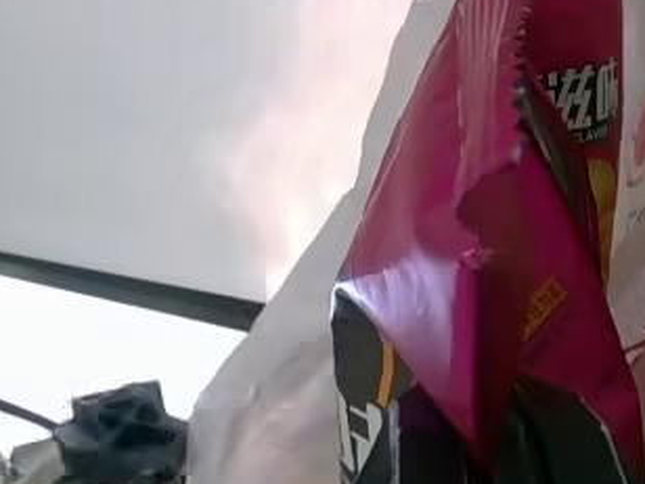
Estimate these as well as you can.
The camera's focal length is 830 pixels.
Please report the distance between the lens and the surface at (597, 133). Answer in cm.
Somewhere near 11.8cm.
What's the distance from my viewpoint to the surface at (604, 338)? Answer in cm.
That's 9.9cm.
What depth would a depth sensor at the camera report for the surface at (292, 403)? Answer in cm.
Roughly 15.8cm.
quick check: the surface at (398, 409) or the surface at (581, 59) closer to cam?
Should be the surface at (398, 409).
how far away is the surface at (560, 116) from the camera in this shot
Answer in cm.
Looks like 10.9cm.
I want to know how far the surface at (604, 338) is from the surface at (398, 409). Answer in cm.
3.6cm
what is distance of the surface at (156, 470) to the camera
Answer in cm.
24.9cm from the camera.
